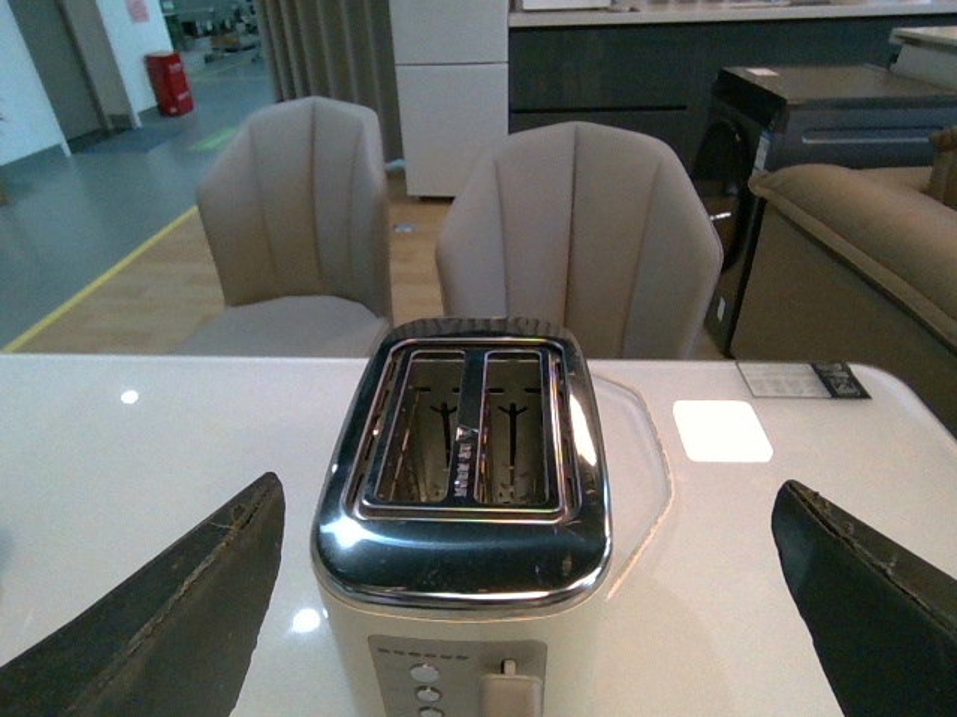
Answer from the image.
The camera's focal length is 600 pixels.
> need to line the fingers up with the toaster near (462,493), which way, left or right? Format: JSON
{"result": "left"}
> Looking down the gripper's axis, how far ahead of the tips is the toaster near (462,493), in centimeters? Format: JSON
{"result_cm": 15.9}
